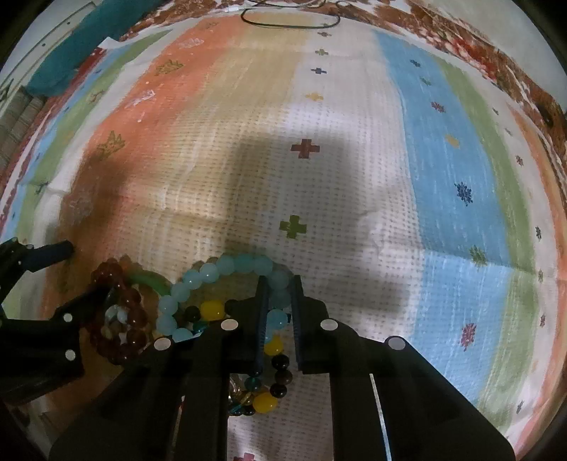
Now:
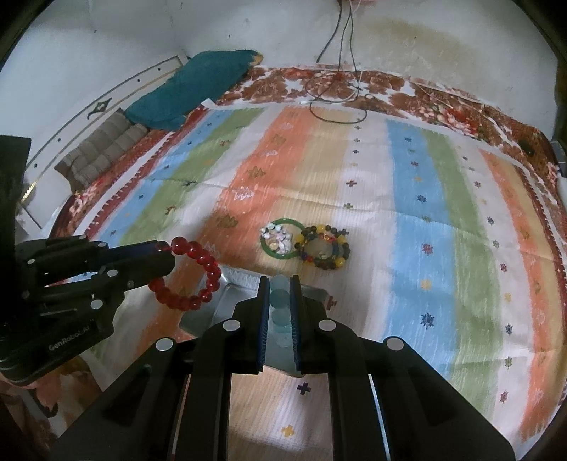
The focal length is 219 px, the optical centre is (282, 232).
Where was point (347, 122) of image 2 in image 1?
[305, 26]
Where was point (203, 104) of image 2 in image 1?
[100, 46]
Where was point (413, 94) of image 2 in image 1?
[409, 11]
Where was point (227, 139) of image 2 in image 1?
[101, 89]
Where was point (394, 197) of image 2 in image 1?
[414, 187]
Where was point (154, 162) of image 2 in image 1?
[32, 152]
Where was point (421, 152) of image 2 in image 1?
[442, 87]
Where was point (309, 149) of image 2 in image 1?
[218, 72]
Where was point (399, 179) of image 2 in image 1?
[420, 139]
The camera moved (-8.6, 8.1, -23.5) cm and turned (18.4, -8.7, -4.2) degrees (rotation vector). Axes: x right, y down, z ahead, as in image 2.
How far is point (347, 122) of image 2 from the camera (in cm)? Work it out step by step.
In image 1: (305, 26)
Lens distortion: too large to triangulate
Depth by eye ≈ 52.8 cm
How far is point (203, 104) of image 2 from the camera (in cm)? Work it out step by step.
In image 1: (100, 46)
Lens distortion: too large to triangulate
Depth by eye ≈ 67.7 cm
